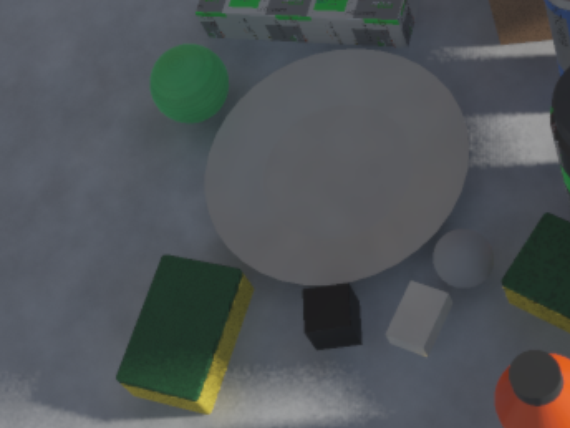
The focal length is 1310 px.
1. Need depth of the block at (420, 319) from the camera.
Approximately 37.5 inches
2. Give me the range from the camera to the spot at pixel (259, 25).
Approximately 43.8 inches
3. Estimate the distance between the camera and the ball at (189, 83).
Approximately 41.7 inches
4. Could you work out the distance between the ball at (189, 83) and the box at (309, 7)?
Approximately 4.7 inches
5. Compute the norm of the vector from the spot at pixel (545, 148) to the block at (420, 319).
Approximately 6.6 inches
